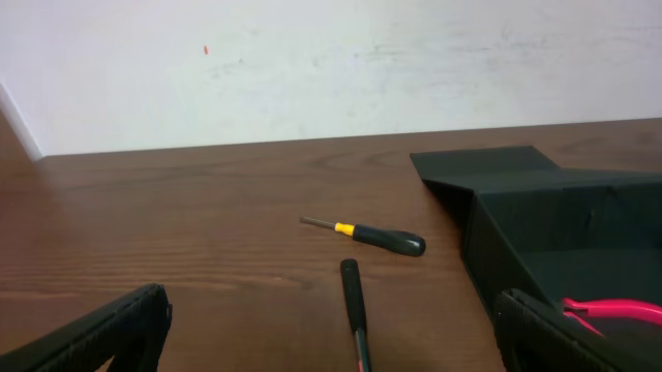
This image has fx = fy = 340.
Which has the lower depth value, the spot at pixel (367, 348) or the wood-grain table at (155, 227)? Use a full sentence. Comparing the spot at pixel (367, 348) and the wood-grain table at (155, 227), the smaller distance from the camera belongs to the spot at pixel (367, 348).
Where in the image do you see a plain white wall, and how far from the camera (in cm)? (309, 62), 55.2 centimeters
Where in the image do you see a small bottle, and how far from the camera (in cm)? I can't answer that: there isn't a small bottle in the photo.
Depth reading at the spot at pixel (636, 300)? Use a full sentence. The distance between the lens and the spot at pixel (636, 300) is 28.2 centimeters.
